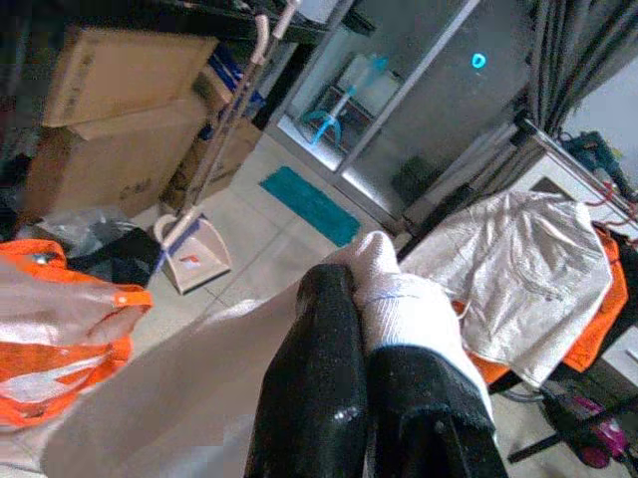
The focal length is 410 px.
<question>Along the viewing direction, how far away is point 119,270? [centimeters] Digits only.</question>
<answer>96.0</answer>
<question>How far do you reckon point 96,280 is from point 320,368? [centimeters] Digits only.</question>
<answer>76.7</answer>
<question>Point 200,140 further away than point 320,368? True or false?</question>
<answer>true</answer>
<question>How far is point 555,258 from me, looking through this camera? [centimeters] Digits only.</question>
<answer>102.1</answer>
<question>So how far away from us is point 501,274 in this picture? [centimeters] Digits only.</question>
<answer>106.5</answer>
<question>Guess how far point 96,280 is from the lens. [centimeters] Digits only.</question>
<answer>71.6</answer>
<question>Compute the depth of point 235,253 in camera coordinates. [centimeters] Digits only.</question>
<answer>144.1</answer>
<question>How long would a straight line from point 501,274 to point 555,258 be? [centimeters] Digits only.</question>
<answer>13.3</answer>
